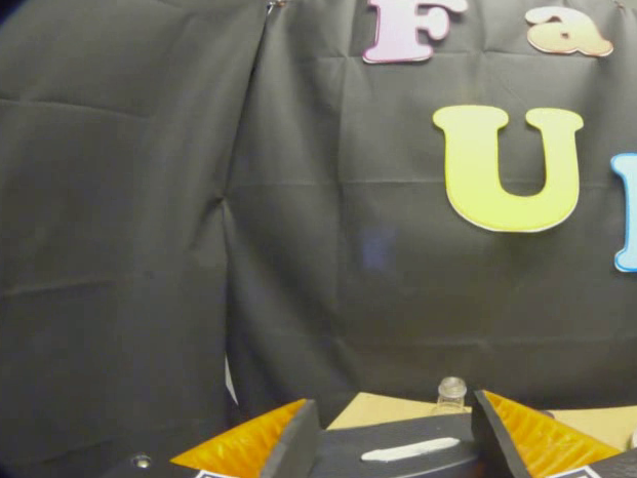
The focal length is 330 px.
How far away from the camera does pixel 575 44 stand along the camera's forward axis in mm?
524

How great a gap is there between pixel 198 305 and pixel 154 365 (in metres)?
0.214

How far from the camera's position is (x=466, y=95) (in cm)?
65.1

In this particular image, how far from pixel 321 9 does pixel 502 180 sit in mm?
877

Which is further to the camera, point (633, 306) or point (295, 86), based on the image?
point (295, 86)

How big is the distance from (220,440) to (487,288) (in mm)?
647

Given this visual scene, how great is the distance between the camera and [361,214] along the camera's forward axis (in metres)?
0.732

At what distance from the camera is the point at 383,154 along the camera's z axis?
720 millimetres

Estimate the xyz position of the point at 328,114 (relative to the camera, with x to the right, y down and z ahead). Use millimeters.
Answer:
(13, -365, 797)

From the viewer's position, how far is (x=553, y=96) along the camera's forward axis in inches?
22.07

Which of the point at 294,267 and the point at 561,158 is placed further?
the point at 294,267

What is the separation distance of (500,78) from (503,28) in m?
0.227

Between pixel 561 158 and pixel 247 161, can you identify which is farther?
pixel 247 161

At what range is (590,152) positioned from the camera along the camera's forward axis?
1.716 ft

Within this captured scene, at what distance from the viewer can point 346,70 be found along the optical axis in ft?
2.575

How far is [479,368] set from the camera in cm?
61.3

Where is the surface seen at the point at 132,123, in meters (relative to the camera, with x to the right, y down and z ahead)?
(-0.458, -0.302, 0.647)

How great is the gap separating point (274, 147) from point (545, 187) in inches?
26.13

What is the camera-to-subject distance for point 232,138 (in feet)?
2.928

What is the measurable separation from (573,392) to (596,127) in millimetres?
727

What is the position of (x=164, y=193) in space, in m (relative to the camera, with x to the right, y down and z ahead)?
(-0.381, -0.124, 0.735)
